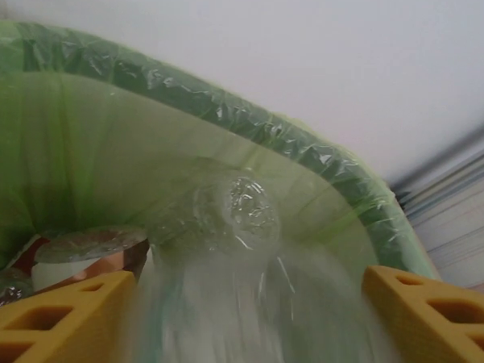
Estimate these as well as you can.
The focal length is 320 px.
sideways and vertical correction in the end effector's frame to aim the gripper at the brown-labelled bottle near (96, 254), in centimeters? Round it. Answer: Left 7 cm / down 3 cm.
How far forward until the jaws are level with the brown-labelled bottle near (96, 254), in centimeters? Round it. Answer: 5 cm.
